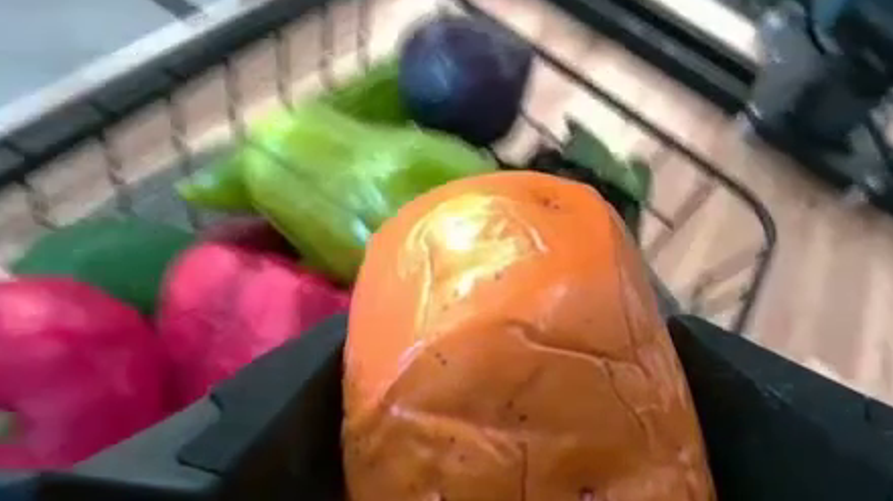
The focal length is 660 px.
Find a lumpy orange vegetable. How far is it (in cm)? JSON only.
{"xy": [514, 380], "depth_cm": 7.3}
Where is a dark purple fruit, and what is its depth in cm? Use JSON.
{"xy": [463, 74], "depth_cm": 26.7}
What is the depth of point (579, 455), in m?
0.073
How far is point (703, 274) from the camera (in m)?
0.431
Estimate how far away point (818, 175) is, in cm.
54.5
